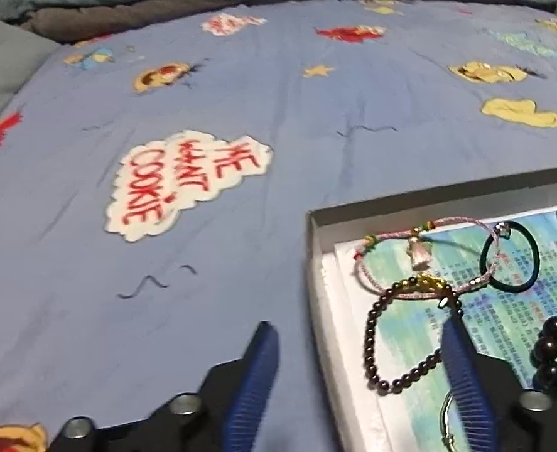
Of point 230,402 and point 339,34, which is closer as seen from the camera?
point 230,402

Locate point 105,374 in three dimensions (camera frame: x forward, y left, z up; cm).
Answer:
(20.0, 10.6, -8.4)

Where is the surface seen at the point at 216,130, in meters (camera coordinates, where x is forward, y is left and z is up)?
(0.395, 0.067, 0.098)

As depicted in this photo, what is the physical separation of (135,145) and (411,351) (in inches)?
13.54

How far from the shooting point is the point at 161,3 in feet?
2.913

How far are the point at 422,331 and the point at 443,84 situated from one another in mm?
359

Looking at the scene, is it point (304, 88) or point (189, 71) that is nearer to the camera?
point (304, 88)

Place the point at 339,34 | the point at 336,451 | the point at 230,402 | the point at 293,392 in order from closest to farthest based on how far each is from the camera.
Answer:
the point at 230,402
the point at 336,451
the point at 293,392
the point at 339,34

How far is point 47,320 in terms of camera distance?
0.233 meters

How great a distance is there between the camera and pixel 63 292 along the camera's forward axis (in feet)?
0.821

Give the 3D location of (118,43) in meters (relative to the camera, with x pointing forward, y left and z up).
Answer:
(0.768, 0.386, 0.408)

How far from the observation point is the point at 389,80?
1.489ft

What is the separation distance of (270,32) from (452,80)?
399 mm

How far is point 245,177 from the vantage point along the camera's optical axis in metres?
0.324

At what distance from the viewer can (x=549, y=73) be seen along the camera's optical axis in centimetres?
45.2

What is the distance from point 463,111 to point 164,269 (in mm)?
333

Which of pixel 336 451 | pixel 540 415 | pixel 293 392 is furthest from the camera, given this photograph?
pixel 293 392

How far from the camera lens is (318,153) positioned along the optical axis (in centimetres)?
33.8

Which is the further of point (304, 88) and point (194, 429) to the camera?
point (304, 88)

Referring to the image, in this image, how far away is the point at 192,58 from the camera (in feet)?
2.011

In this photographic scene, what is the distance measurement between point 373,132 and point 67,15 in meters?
1.030

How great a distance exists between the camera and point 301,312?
0.707 ft

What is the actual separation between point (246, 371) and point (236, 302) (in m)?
0.136
